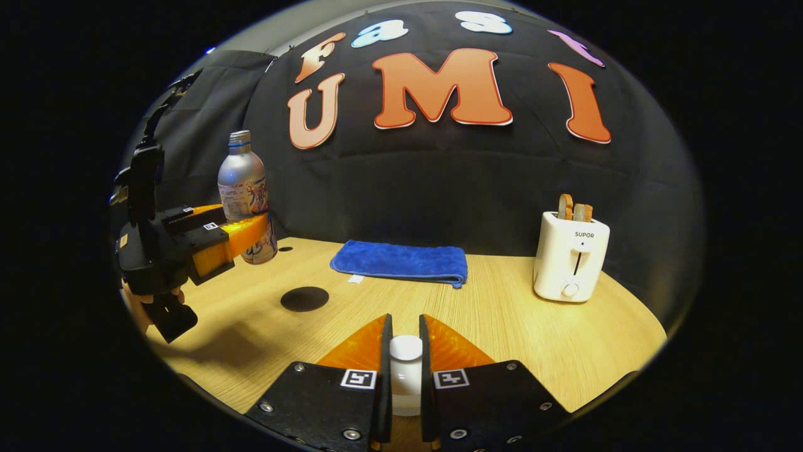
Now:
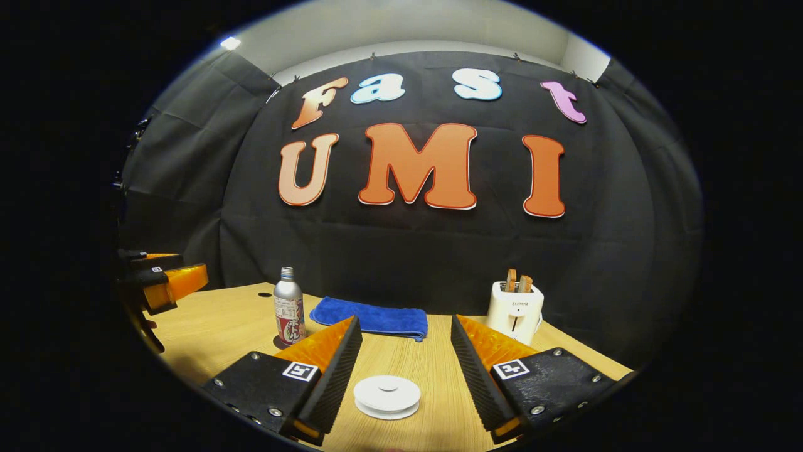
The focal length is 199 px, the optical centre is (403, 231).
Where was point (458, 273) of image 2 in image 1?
[501, 202]
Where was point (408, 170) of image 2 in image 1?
[427, 90]
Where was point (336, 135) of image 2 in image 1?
[342, 74]
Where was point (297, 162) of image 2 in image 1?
[305, 109]
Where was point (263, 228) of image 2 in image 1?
[279, 180]
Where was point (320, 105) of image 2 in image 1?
[320, 57]
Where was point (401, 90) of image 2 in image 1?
[404, 30]
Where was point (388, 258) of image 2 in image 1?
[416, 188]
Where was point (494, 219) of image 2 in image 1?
[536, 138]
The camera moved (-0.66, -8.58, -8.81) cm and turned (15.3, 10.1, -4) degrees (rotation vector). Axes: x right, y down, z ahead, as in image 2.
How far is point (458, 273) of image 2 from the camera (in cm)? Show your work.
In image 1: (501, 202)
Lens distortion: too large to triangulate
Depth by eye ~ 58.0 cm
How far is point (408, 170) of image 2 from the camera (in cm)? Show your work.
In image 1: (427, 90)
Lens distortion: too large to triangulate
Depth by eye ~ 59.7 cm
